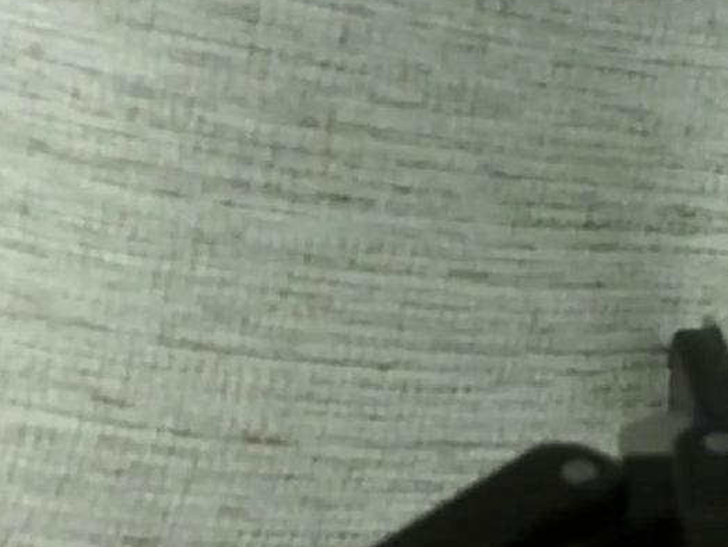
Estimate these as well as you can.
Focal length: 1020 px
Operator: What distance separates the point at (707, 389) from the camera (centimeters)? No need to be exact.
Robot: Roughly 14 centimeters
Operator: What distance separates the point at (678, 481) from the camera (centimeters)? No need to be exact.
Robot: Roughly 11 centimeters
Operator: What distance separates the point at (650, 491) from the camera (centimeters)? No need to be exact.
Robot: Roughly 12 centimeters
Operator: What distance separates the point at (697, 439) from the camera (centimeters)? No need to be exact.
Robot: Roughly 12 centimeters
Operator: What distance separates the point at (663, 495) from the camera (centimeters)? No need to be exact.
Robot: Roughly 12 centimeters
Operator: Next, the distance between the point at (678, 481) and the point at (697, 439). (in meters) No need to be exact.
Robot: Roughly 0.01 meters
